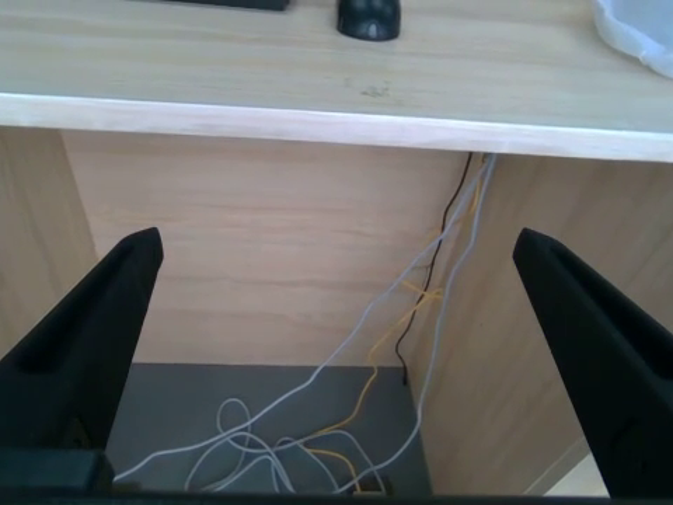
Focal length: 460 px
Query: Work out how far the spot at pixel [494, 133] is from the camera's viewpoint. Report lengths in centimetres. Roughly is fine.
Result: The spot at pixel [494, 133] sits about 25 centimetres away.
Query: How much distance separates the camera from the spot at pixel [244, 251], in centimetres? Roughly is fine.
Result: Approximately 96 centimetres.
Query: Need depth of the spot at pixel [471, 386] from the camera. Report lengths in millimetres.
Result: Somewhere near 902 millimetres.
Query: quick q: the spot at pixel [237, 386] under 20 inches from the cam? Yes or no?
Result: no
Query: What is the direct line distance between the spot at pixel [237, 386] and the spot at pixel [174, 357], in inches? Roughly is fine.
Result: ~7 inches
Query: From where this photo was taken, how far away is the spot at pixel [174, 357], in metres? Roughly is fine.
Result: 1.18 metres.
